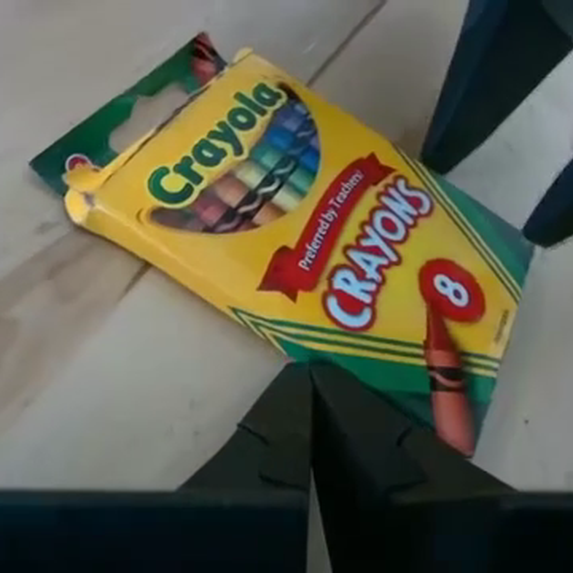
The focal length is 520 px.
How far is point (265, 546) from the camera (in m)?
0.04
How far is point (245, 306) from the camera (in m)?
0.11
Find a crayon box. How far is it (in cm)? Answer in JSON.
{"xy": [263, 198], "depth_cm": 11.8}
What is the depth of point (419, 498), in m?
0.06
